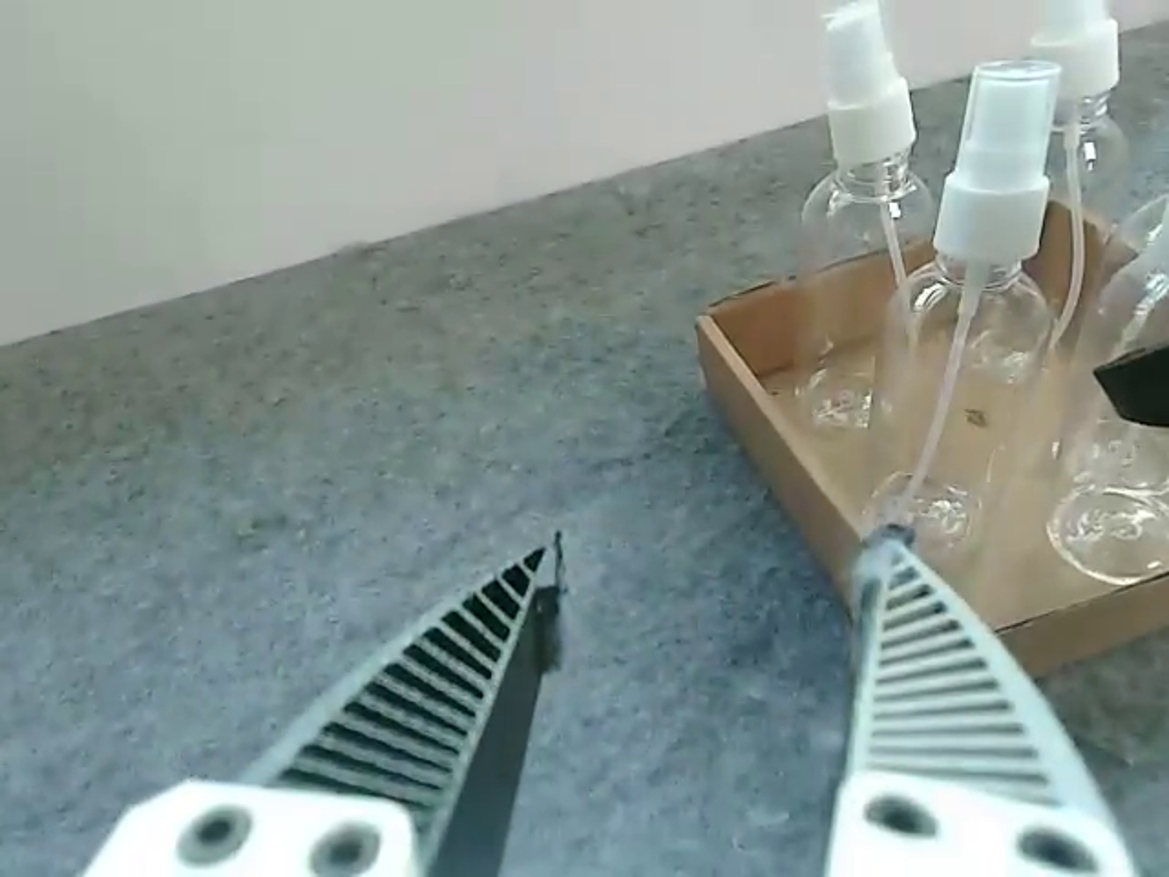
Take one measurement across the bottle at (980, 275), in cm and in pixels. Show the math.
True size ≈ 13.6 cm
Edge pixels: (916, 531), (1034, 61)
Apparent size = sqrt((1034 - 916)^2 + (531 - 61)^2) = 485 px
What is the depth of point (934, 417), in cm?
22.8
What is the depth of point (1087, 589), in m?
0.248
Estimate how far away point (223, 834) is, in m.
0.074
